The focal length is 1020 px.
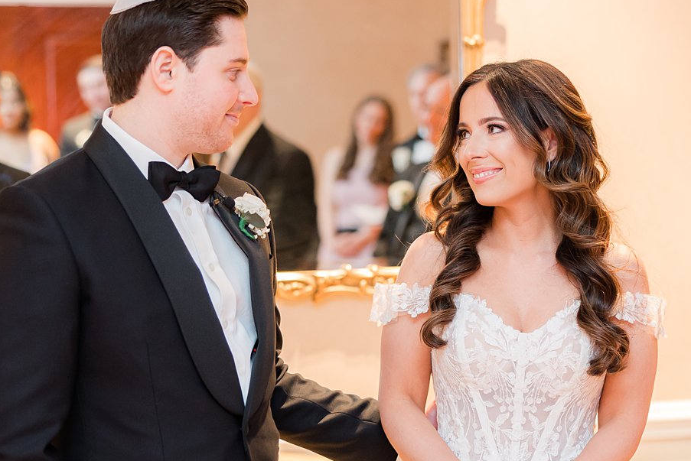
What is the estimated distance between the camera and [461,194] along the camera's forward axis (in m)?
2.42

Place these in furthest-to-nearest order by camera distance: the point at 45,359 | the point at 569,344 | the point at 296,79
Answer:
the point at 296,79 → the point at 569,344 → the point at 45,359

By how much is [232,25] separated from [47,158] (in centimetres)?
144

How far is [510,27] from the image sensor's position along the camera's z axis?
354 centimetres

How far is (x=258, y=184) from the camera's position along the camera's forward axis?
3.34 metres

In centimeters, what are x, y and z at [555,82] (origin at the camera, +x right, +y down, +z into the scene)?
(45, -32, 221)

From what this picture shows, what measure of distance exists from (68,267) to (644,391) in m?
1.25

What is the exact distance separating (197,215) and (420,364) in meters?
0.64

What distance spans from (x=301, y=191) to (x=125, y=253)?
1577mm

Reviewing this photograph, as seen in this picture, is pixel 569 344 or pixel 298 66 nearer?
pixel 569 344

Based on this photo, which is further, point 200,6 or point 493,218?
point 493,218

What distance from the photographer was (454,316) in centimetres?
223

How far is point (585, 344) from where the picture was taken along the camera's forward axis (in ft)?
7.13

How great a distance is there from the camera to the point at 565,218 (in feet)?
7.47

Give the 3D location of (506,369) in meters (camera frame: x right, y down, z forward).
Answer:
(0.35, 0.30, 2.18)

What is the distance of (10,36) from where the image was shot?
3178 millimetres

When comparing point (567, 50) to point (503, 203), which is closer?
point (503, 203)

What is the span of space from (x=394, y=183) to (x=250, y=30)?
68 centimetres

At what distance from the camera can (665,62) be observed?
12.1ft

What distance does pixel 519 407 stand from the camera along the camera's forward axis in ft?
7.22

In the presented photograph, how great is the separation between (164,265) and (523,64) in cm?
91

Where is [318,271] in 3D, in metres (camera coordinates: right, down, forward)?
(-0.09, 0.14, 3.41)

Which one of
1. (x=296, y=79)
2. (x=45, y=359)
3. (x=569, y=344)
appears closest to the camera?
(x=45, y=359)
